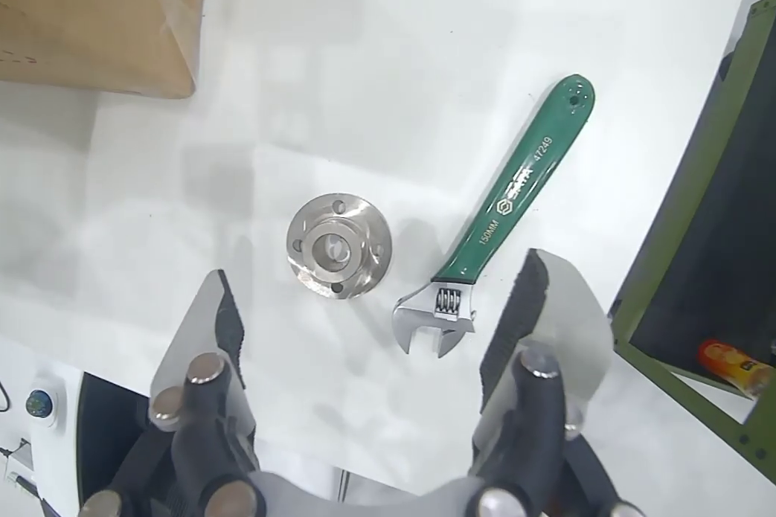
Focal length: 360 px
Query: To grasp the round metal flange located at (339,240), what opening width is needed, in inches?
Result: About 2.3 inches.
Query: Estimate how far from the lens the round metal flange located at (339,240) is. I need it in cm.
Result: The round metal flange located at (339,240) sits about 18.6 centimeters away.
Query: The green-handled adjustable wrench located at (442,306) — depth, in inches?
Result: 7.3 inches from the camera.
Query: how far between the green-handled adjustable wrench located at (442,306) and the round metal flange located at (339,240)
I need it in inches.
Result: Estimated: 2.5 inches.
